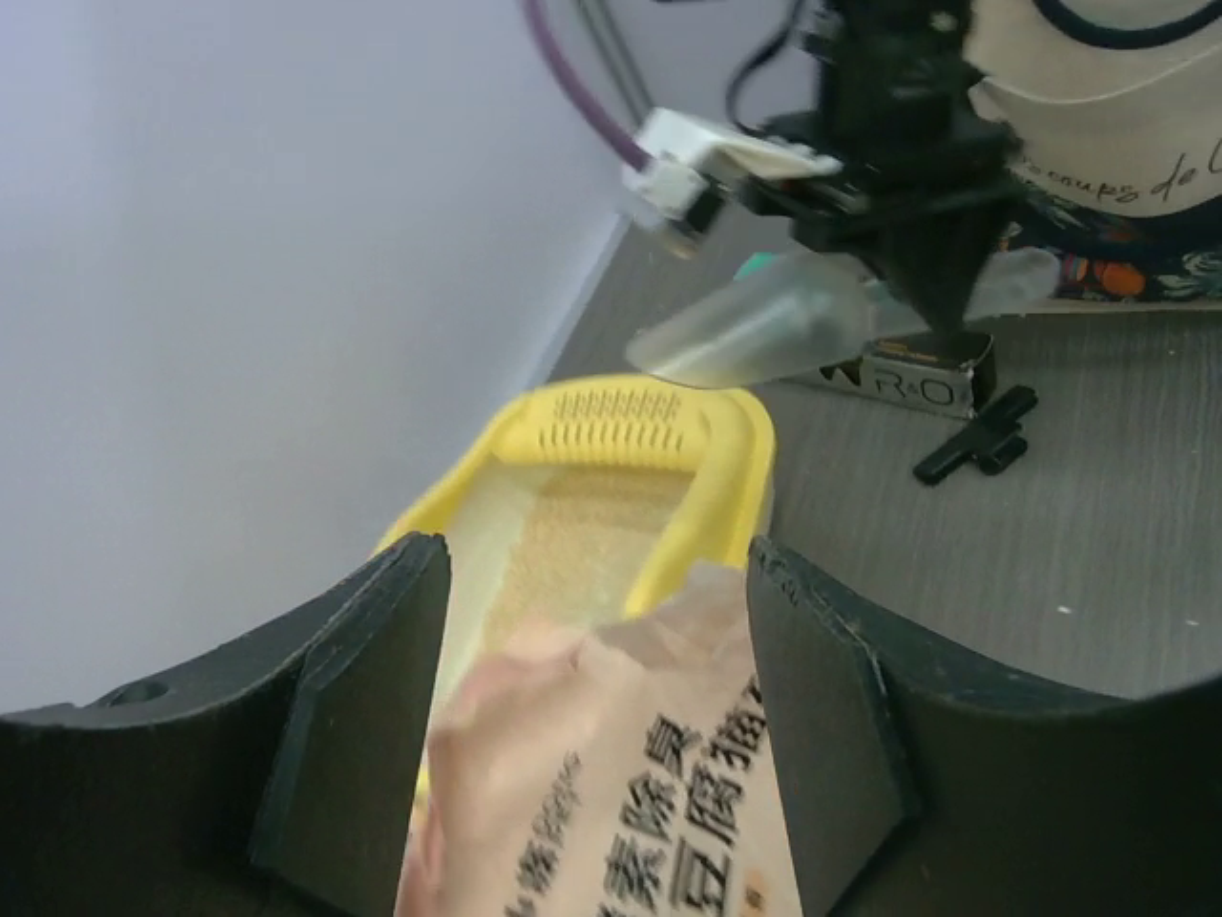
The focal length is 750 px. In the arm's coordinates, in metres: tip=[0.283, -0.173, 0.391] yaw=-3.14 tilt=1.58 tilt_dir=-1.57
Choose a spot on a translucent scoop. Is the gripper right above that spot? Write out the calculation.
Translucent scoop: at (804, 314)
Where the gripper would land: (937, 884)
Offset right in the picture: about 0.036 m (measured in the arm's xy plane; from this camera angle, the point appears left of the landing spot)
Offset up in the picture: about 0.195 m
Picture right, in the arm's axes = (cos(yaw), sin(yaw)) = (cos(-3.14), sin(-3.14)) = (-1.000, -0.002)
Picture up, in the arm's axes = (-sin(yaw), cos(yaw)) = (0.002, -1.000)
Move = offset right * picture right + offset up * picture up = 0.036 * (-1.000, -0.002) + 0.195 * (0.002, -1.000) = (-0.036, -0.195) m
New position = tip + move = (0.283, -0.173) + (-0.036, -0.195) = (0.247, -0.368) m
Length of the move = sqrt((-0.036)^2 + (-0.195)^2) = 0.198 m
Lined up (within 0.02 m)? 0.198 >= 0.02, so no
